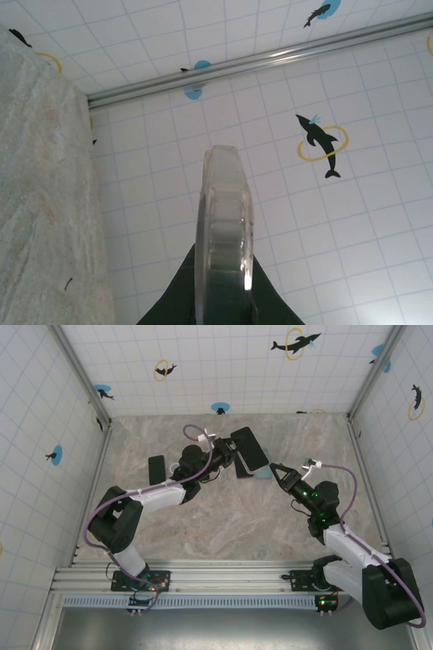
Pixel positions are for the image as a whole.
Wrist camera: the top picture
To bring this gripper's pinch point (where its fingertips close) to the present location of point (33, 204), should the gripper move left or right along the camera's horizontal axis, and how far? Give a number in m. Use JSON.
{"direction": "left", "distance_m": 0.277}

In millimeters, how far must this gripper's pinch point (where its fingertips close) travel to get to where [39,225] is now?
410

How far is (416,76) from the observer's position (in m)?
0.69

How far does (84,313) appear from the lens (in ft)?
1.50

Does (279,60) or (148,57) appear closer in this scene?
(148,57)

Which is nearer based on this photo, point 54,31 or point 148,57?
point 54,31

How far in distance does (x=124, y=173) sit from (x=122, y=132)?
0.365ft

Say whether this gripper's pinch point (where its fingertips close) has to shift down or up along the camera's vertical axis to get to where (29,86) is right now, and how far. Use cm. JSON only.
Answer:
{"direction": "up", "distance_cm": 16.5}

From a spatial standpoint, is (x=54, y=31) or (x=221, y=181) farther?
(x=54, y=31)

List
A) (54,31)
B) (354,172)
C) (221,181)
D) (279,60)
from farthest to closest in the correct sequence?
(279,60), (354,172), (54,31), (221,181)

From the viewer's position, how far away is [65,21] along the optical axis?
1.536ft

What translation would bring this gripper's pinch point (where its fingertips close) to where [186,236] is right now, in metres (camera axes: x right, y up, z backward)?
(-0.074, -0.146, -0.556)

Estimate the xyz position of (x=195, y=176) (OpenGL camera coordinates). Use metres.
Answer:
(-0.053, -0.032, -0.679)

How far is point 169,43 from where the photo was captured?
1.932 ft

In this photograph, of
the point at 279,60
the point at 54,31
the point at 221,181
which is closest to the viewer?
the point at 221,181

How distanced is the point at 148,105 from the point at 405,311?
79.8 centimetres

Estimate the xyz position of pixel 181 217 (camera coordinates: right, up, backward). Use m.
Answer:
(-0.085, -0.132, -0.661)

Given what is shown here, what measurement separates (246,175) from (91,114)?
45.3 centimetres

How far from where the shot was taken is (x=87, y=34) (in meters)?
0.51

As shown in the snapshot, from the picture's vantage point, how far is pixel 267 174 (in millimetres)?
670

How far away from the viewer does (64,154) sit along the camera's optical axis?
0.51 meters

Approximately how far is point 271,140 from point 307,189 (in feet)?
0.50

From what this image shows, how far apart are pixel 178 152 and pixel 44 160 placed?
1.037 ft

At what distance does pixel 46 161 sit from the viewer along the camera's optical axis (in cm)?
45.1

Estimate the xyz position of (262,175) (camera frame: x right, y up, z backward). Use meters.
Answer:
(0.119, -0.030, -0.670)

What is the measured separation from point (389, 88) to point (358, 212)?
0.34 meters

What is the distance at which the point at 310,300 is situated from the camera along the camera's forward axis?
61.0cm
